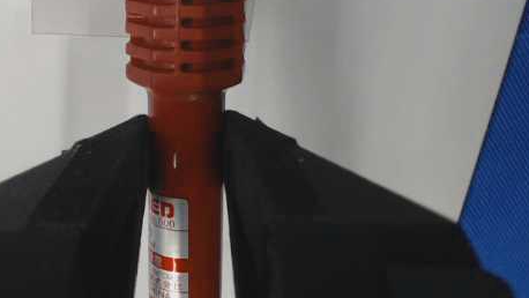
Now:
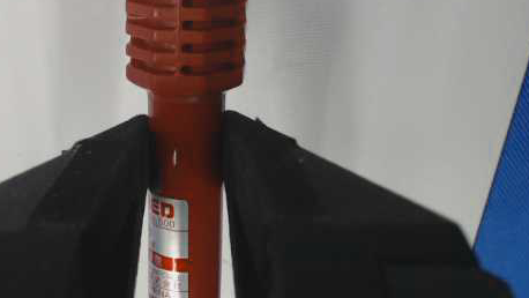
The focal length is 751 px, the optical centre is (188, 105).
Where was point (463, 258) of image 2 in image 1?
on the gripper
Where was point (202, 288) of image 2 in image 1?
moved
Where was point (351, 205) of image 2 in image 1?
on the gripper
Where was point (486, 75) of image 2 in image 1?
hidden
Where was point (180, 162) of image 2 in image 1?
moved
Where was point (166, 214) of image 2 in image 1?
moved
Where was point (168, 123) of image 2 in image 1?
moved
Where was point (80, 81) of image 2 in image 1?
hidden
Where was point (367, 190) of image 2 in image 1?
on the gripper
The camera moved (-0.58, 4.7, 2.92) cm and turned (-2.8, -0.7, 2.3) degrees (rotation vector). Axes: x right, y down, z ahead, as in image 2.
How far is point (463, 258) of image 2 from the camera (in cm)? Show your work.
Match in image 1: it moves with the camera, so can't triangulate
Depth by eye ≈ 8.2 cm
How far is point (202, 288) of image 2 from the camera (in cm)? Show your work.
Match in image 1: it moved, so can't triangulate
Depth by eye ≈ 16.0 cm
